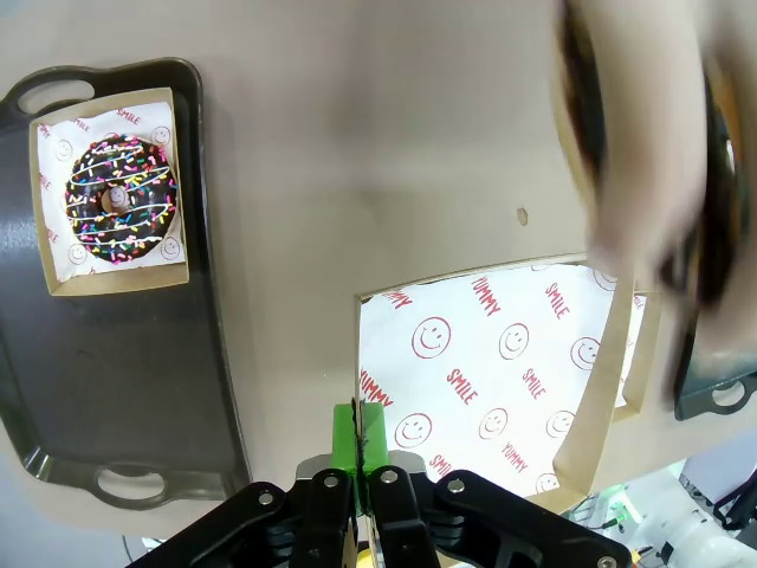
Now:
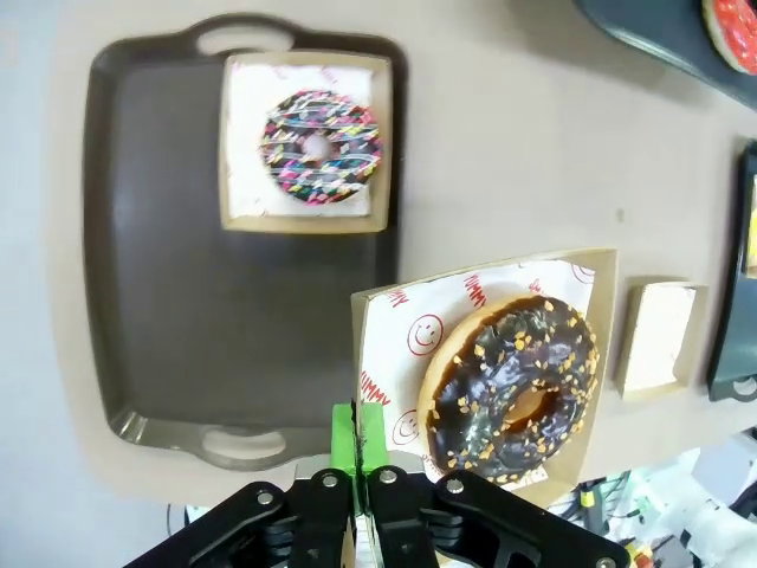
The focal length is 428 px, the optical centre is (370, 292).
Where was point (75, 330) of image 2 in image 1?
out of view
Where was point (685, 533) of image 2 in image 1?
[667, 545]
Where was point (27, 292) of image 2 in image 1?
out of view
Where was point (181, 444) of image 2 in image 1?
[82, 483]
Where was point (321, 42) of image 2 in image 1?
[117, 80]
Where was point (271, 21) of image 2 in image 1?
[66, 73]
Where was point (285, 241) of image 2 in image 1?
[119, 295]
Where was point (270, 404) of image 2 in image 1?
[144, 448]
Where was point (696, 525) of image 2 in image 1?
[677, 540]
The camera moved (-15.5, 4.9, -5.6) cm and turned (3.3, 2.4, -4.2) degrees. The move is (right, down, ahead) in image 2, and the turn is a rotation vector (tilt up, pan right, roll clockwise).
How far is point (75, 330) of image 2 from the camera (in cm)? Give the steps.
Same point in image 1: out of view, so can't triangulate
Depth by eye ≈ 36.2 cm
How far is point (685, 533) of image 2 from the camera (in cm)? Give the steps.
Same point in image 1: (667, 545)
Lens distortion: too large to triangulate
Depth by eye ≈ 58.8 cm
